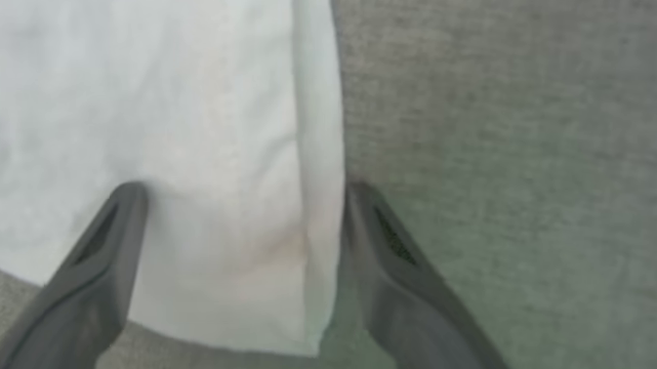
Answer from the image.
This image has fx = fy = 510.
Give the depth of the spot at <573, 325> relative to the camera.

10.4cm

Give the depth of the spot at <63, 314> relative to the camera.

6.9cm

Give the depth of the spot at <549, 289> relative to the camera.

10.3cm

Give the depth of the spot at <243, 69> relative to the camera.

9.1cm

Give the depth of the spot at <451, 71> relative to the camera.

9.7cm

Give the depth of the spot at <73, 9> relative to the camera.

9.0cm

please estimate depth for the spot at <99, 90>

9.3cm

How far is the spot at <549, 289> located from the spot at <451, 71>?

4.5cm

